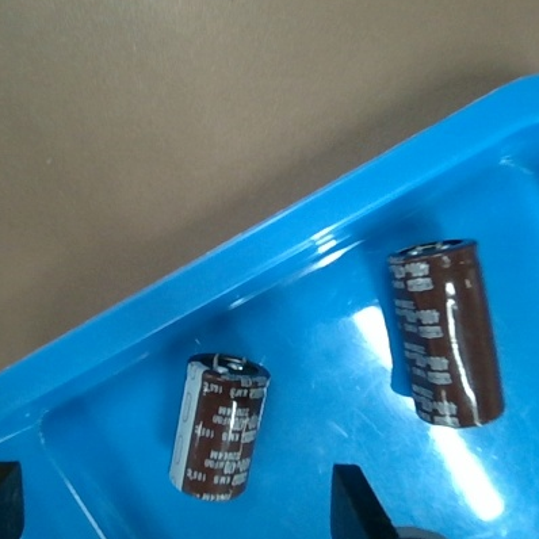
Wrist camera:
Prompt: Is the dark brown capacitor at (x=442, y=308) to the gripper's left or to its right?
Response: Right

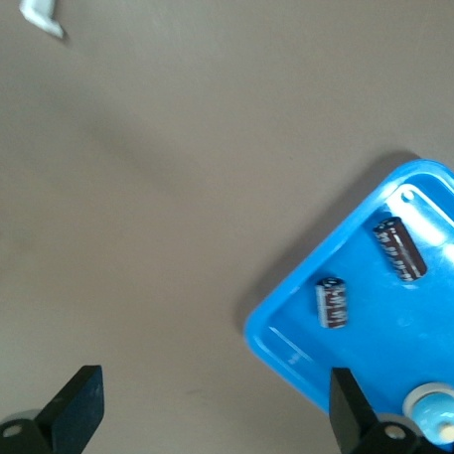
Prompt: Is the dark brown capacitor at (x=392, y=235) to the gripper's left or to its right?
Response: Right

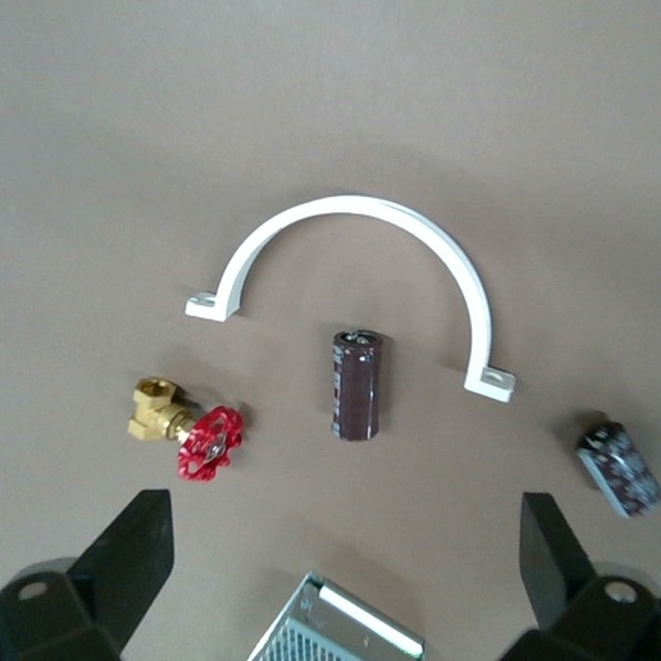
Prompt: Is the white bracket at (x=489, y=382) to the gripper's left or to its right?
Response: Right

